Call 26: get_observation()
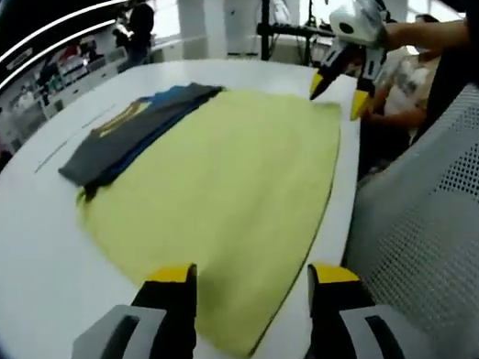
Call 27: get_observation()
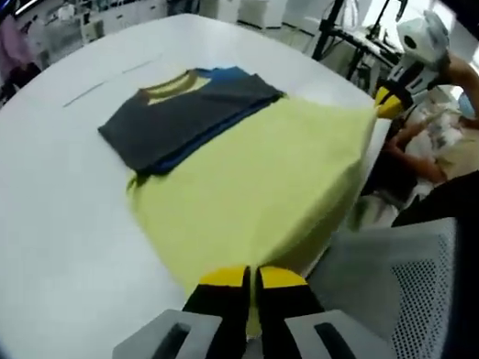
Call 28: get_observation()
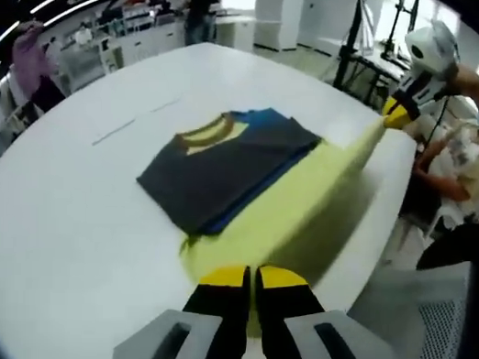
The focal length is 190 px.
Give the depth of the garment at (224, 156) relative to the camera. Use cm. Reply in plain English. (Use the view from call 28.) 34.0 cm or so.
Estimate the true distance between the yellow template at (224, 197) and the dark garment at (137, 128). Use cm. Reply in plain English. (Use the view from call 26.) roughly 21.5 cm
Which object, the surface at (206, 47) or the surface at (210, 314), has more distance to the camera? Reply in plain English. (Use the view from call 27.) I think the surface at (206, 47).
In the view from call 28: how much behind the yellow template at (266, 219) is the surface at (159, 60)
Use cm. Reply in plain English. About 48.2 cm.
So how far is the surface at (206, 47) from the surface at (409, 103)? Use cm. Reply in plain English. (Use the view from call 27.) 55.3 cm
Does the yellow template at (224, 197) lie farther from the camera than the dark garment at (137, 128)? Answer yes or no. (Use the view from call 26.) no
